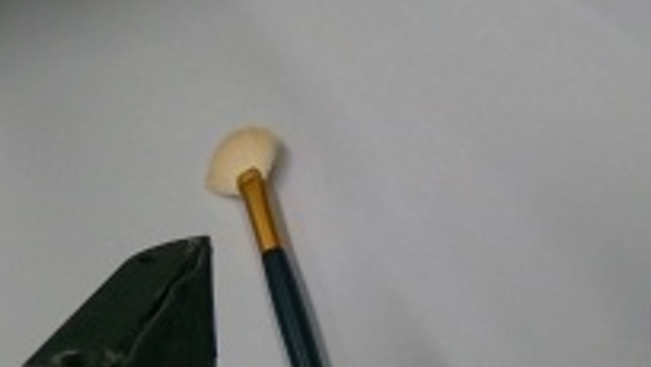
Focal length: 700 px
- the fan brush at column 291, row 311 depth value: 18.2 centimetres.
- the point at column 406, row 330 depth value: 17.5 centimetres.
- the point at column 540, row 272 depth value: 17.6 centimetres.
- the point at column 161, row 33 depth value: 30.3 centimetres.
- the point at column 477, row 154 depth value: 21.0 centimetres.
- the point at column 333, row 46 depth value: 26.6 centimetres.
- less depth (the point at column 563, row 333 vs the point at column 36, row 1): The point at column 563, row 333.
